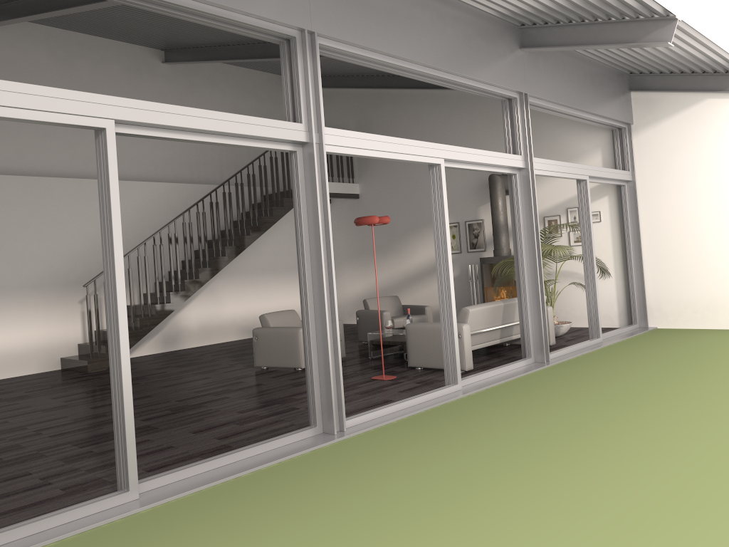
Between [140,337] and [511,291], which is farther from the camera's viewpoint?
[511,291]

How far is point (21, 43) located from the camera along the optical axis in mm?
10662

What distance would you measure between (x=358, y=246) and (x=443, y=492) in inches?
403

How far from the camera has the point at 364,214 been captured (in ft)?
44.0

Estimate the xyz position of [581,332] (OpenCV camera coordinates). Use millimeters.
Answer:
(3259, 1261, 9486)

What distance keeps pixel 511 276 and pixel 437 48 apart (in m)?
4.68

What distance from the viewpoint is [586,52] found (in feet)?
27.3

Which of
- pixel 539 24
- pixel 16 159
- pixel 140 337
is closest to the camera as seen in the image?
pixel 539 24

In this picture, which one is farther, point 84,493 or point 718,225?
point 718,225

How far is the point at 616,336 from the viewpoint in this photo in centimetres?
870

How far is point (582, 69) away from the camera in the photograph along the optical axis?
8.32 meters

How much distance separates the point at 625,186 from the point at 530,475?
695cm

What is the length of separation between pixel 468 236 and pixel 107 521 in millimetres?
9034

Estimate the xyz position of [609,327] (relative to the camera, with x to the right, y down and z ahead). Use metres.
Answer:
(3.81, 1.23, 9.83)

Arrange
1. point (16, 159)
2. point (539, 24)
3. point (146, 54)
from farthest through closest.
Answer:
point (146, 54) → point (16, 159) → point (539, 24)

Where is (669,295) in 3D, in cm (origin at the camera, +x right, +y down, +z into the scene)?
(447, 68, 924)

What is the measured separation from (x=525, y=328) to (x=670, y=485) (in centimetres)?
388

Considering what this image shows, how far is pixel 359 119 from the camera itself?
13399mm

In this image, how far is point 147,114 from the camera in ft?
12.6

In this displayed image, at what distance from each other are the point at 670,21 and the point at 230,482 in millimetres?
5689

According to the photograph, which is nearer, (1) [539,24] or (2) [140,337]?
(1) [539,24]

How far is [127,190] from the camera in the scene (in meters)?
10.8

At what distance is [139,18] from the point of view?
9245 mm
